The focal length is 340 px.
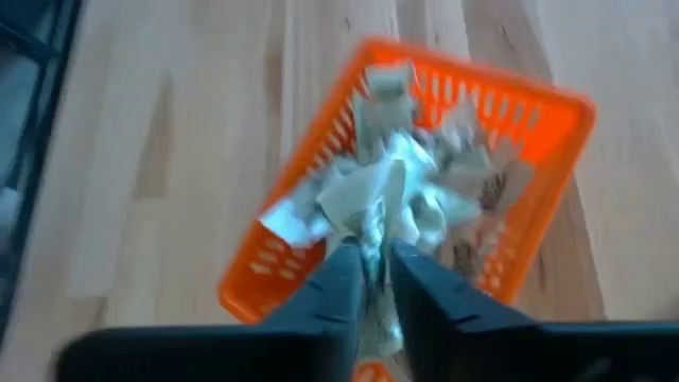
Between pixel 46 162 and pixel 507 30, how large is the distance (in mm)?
393

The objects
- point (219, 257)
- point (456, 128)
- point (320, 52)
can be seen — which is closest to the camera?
point (456, 128)

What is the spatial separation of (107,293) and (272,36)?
0.231 m

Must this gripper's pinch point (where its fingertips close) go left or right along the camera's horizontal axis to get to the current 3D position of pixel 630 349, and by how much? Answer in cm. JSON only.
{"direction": "right", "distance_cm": 2.0}

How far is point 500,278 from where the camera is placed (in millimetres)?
145

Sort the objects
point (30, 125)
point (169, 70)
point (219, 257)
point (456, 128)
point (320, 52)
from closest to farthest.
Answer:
point (456, 128), point (219, 257), point (320, 52), point (169, 70), point (30, 125)

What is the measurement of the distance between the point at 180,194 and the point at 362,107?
161mm

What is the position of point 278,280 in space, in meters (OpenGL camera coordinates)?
(-0.037, -0.049, -0.190)

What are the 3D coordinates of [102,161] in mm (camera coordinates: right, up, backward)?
(-205, 26, -288)

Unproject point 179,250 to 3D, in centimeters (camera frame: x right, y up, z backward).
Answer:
(-11.7, -4.1, -24.2)

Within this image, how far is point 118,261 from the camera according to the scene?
10.02 inches

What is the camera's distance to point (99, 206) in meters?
0.275

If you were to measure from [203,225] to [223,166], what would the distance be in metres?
0.045

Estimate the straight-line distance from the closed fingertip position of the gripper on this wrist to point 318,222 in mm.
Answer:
52

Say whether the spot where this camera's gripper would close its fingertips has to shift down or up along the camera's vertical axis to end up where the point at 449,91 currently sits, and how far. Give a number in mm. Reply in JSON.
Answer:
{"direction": "up", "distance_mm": 68}

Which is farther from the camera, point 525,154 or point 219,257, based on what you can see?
point 219,257

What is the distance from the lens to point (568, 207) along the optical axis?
0.182 m

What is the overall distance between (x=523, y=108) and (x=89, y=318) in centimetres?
31.2

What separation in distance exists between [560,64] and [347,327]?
8.53 inches

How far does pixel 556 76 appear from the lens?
203 millimetres

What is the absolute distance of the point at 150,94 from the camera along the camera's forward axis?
295 mm

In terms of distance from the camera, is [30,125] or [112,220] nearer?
[112,220]

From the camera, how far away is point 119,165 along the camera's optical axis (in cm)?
28.1

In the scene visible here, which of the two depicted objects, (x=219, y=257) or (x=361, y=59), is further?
(x=219, y=257)

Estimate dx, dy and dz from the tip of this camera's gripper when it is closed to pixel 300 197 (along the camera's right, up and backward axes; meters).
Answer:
(-0.032, 0.016, -0.056)

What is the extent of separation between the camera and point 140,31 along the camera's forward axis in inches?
12.66

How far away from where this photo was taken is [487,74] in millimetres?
156
